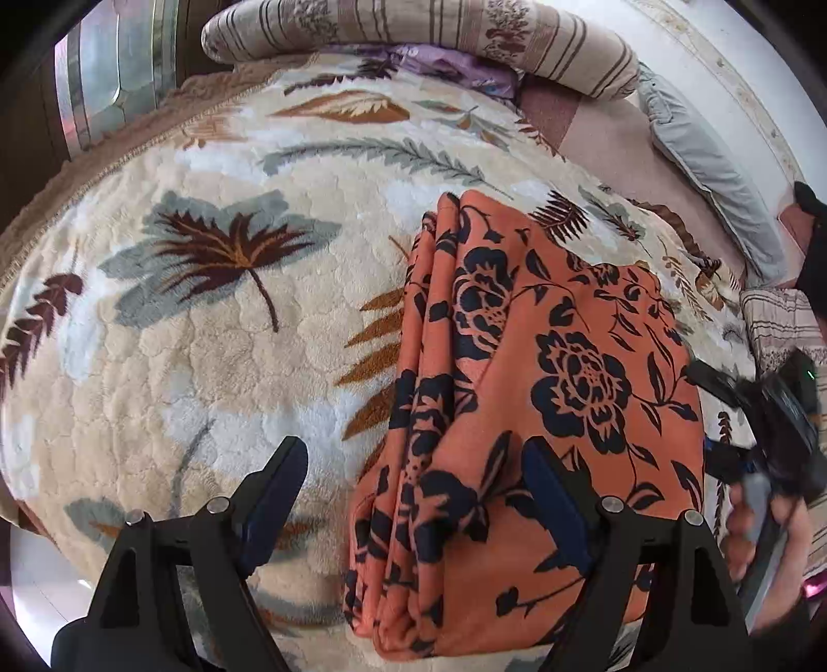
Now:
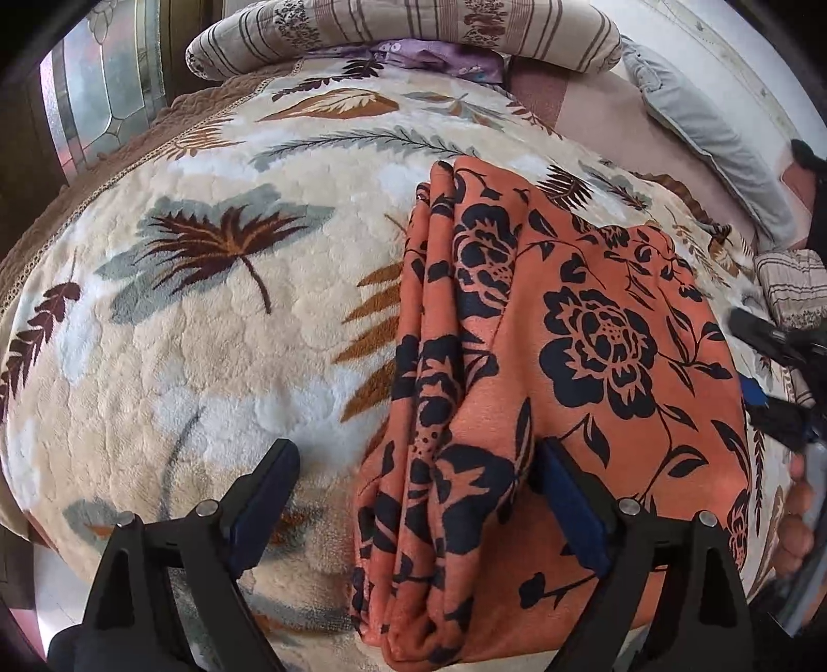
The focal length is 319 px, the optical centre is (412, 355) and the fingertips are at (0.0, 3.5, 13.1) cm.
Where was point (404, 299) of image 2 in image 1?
[405, 333]
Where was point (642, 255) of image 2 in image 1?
[630, 294]
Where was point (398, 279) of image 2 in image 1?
[398, 306]
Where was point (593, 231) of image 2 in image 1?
[586, 270]
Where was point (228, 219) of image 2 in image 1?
[236, 227]
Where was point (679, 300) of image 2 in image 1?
[663, 337]
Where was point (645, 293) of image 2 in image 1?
[630, 332]
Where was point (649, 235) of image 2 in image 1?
[638, 275]
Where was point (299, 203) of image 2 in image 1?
[306, 216]
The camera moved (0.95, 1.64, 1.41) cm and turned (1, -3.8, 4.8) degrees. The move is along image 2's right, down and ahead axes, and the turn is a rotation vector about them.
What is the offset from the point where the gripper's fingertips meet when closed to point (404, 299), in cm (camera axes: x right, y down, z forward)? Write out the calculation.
In image 1: (405, 333)
Lens distortion: small
Without the rotation = (405, 333) rotated by (-1, 3.8, -4.8) degrees = (425, 338)
Parallax in y = 338 - 299 = 39 px
Pixels from centre = 338 - 355 = -17 px
Depth = (focal length * move down - pixels from centre * move ahead) / parallax = (319 * 1.64 - (-17) * 1.41) / 39 = (523.16 - (-23.97)) / 39 = 547.13 / 39 = 14.0 cm
Right of the camera = (x - centre x) * depth / focal length = (404 - 412) * 14.0 / 319 = -0.4 cm
Down from the camera = (y - centre y) * depth / focal length = (299 - 355) * 14.0 / 319 = -2.5 cm
From the fingertips = (right, down, depth) - fingertips = (-0.4, -2.5, 14.0) - (0.0, 3.5, 13.1) = (-0.4, -6.0, 0.9) cm
Between the fingers? no
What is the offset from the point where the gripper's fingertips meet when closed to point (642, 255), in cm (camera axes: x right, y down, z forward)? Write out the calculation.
In image 1: (630, 294)
Lens distortion: too large to triangulate
Depth ~ 18.0 cm
Right of the camera ~ 16.8 cm
Down from the camera ~ -7.3 cm
From the fingertips = (right, down, depth) - fingertips = (16.8, -7.3, 18.0) - (0.0, 3.5, 13.1) = (16.8, -10.8, 4.9) cm
Between the fingers? no
